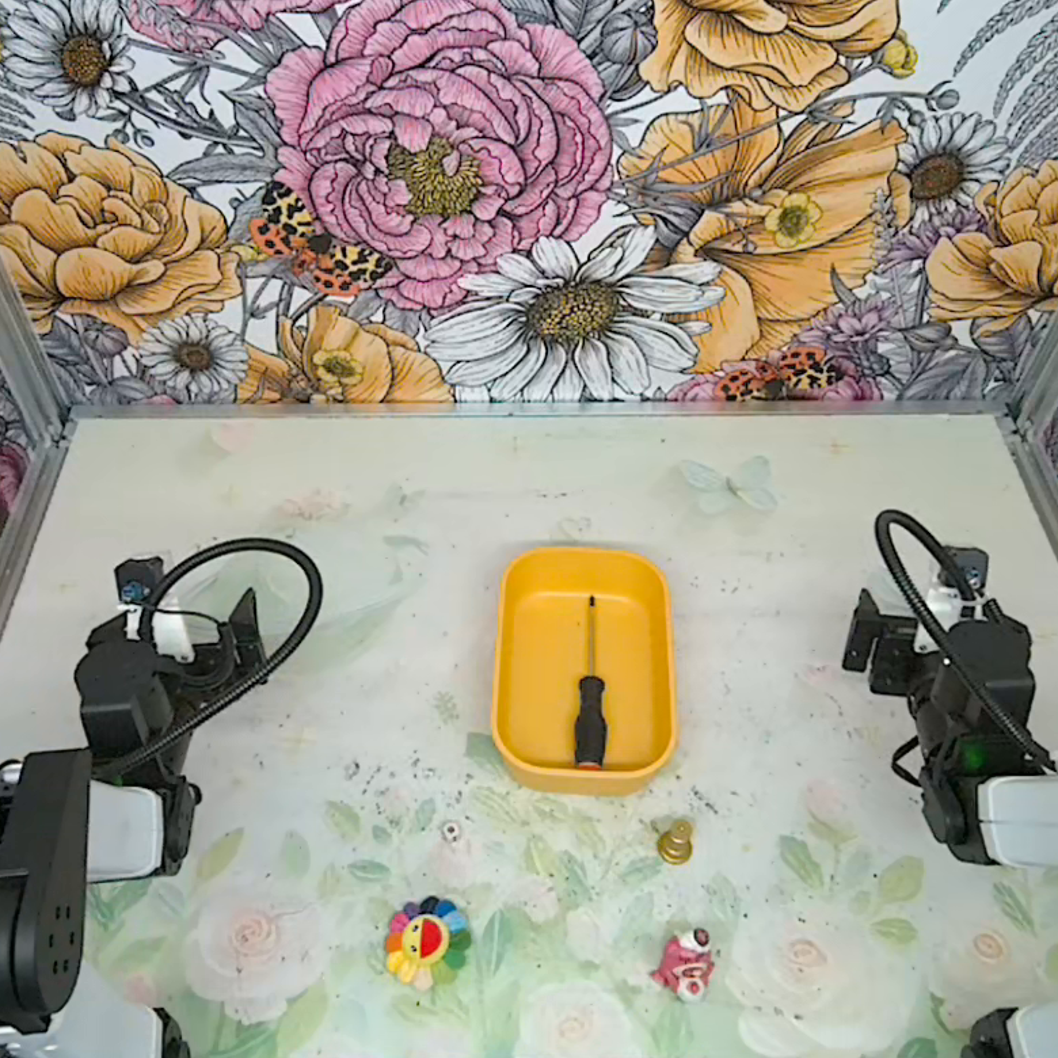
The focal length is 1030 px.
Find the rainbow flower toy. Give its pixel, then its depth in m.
(427, 940), 0.835 m
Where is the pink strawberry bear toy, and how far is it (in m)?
(687, 965), 0.794 m
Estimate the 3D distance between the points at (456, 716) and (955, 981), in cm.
47.2
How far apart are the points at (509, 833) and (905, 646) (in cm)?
37.5
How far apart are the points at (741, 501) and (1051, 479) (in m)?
0.402
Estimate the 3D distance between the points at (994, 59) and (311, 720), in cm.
88.9
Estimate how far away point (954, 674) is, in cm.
74.2
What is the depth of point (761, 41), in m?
0.946
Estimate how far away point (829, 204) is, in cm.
107.2
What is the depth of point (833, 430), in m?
1.243
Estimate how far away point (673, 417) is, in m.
1.265
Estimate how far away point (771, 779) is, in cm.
94.4
